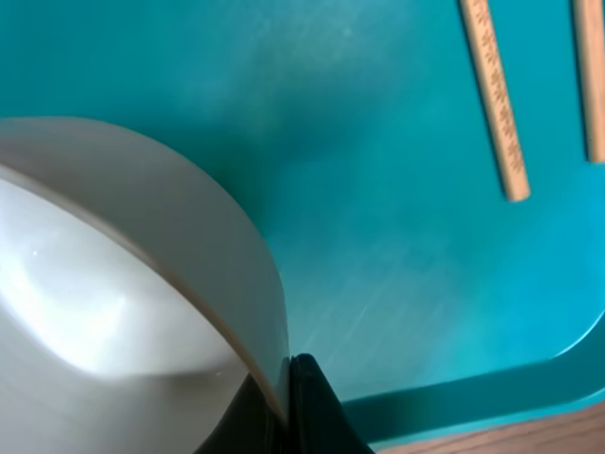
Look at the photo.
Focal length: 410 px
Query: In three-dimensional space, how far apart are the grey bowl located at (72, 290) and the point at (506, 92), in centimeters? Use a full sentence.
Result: As the crow flies, the grey bowl located at (72, 290) to the point at (506, 92) is 16.2 centimeters.
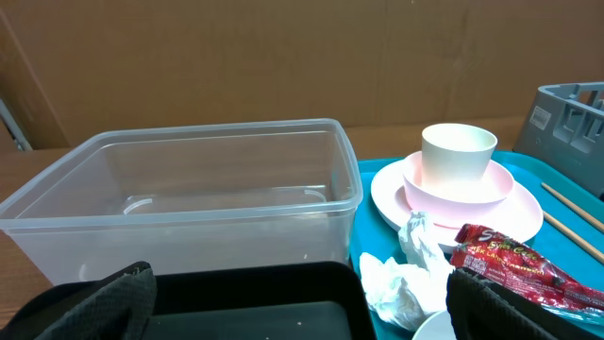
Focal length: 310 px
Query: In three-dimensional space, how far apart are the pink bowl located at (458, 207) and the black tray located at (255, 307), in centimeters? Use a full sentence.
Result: As the crow flies, the pink bowl located at (458, 207) to the black tray located at (255, 307) is 22.1 centimeters.
